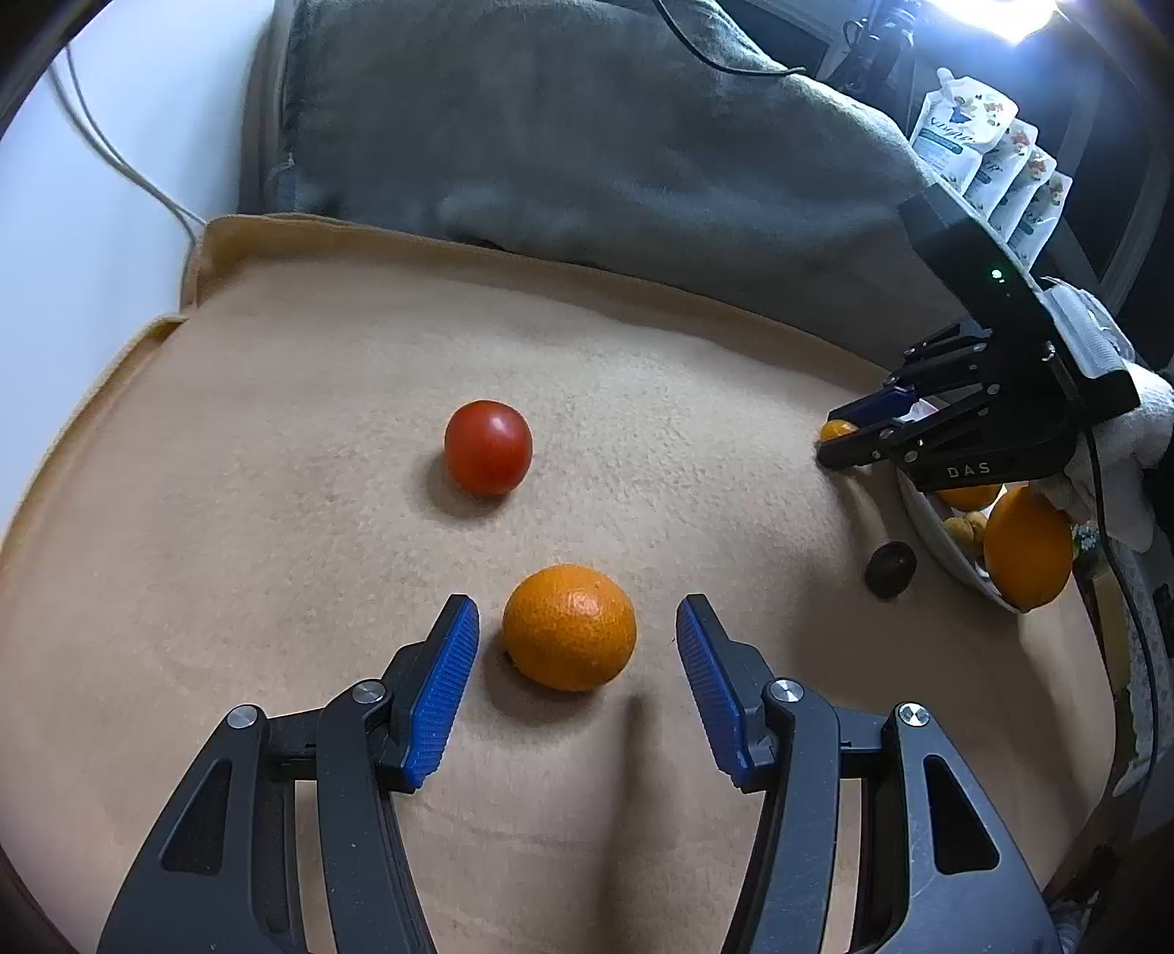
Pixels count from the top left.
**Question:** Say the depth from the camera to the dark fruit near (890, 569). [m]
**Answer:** 0.165 meters

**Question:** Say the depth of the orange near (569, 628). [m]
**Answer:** 0.105 meters

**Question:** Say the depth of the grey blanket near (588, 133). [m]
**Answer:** 0.184 meters

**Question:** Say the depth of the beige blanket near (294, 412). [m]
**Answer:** 0.151 meters

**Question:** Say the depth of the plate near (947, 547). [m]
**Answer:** 0.175 meters

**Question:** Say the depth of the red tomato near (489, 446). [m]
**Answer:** 0.141 meters

